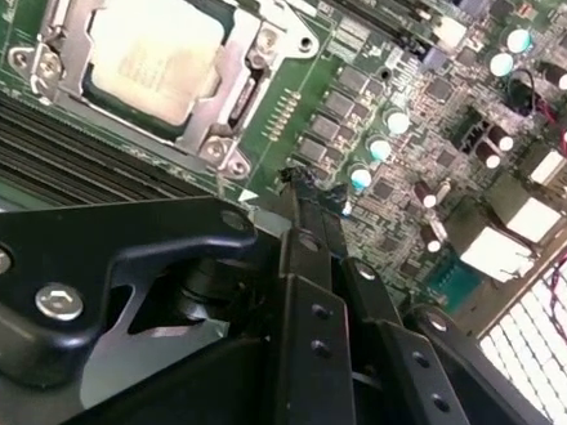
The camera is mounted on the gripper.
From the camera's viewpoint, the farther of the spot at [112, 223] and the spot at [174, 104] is the spot at [174, 104].
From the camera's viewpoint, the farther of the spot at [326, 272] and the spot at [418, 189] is the spot at [418, 189].
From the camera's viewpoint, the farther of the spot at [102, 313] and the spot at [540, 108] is the spot at [540, 108].
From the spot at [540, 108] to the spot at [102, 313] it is 169 millimeters.
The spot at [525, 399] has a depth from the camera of 99 millimeters.
